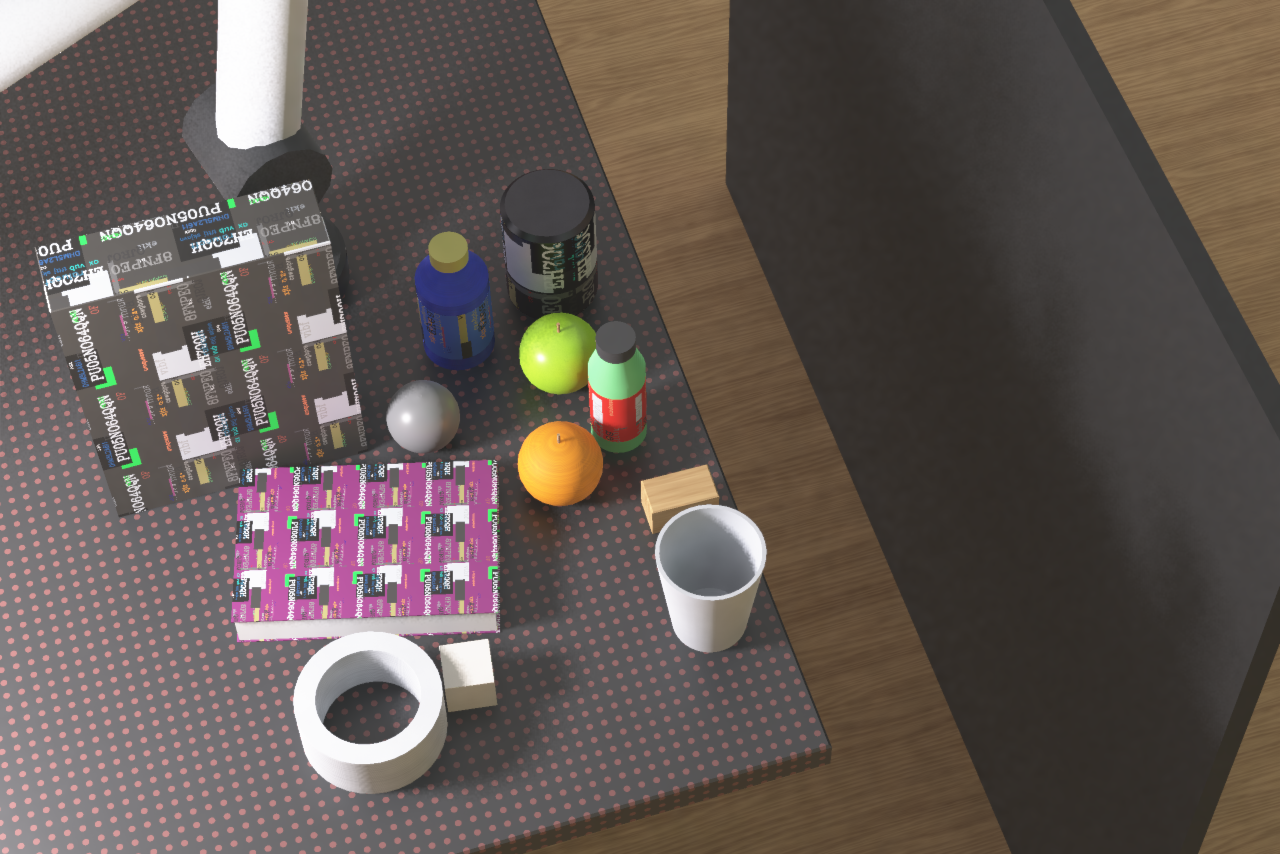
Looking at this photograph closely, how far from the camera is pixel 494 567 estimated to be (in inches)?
77.71

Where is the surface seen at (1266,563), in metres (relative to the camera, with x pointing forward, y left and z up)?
(1.925, -0.455, -0.099)

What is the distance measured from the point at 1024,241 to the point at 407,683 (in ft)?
2.264

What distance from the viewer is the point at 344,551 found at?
6.507 ft

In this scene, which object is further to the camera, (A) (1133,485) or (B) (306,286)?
(A) (1133,485)

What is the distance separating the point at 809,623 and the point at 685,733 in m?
1.096

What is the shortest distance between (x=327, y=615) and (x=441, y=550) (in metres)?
0.099

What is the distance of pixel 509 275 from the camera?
2.113 metres

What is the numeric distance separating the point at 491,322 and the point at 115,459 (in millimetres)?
317

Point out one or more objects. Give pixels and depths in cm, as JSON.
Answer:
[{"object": "block", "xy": [468, 675], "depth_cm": 191.8}, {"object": "bottle", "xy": [617, 389], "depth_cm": 199.4}]

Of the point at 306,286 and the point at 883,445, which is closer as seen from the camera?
the point at 306,286

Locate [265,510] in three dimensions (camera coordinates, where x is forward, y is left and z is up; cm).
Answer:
(200.4, 28.3, -6.3)

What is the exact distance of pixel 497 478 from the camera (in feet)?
6.714

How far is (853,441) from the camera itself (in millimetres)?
3064

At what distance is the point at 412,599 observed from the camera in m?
1.960

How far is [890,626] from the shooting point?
3.012 m

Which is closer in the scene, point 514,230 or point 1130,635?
point 514,230

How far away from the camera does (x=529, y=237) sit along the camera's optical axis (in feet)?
6.718
